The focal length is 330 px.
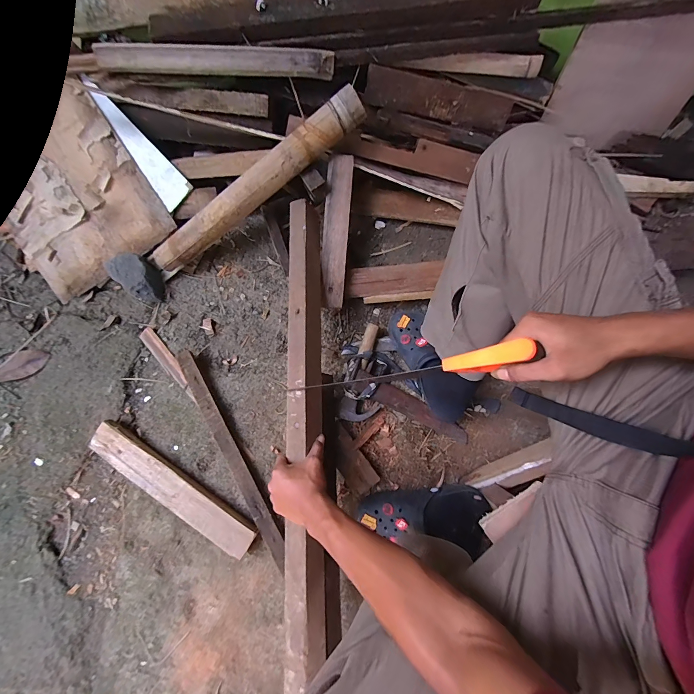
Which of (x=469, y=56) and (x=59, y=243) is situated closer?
(x=469, y=56)

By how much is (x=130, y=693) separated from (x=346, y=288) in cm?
88.8

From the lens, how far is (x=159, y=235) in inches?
30.22

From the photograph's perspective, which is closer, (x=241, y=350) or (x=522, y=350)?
(x=522, y=350)

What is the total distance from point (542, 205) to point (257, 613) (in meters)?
0.836

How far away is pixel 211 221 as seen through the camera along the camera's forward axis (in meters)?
0.683

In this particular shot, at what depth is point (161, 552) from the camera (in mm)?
672

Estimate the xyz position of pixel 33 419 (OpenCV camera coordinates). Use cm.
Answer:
(-70.2, 16.1, 73.1)

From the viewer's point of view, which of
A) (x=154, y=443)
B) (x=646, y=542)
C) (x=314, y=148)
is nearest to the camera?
(x=646, y=542)

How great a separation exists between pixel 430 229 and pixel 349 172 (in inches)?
9.64

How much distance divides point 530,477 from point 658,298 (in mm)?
384

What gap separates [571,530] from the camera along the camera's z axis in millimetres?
364

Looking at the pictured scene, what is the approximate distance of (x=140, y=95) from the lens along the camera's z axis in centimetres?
68.5

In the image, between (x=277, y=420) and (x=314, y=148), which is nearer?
(x=314, y=148)

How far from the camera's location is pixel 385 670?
336mm

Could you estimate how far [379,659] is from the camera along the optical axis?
34.3 cm

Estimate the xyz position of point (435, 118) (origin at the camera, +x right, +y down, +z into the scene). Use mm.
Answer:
(190, -490, 706)

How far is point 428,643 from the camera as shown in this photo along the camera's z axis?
0.969ft

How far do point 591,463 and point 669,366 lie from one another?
0.136 metres

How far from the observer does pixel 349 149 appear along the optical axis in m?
0.708

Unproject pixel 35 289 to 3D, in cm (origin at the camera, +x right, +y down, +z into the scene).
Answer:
(-75.0, -13.9, 78.4)

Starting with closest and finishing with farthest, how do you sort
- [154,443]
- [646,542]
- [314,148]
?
1. [646,542]
2. [314,148]
3. [154,443]

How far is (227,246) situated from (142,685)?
909mm
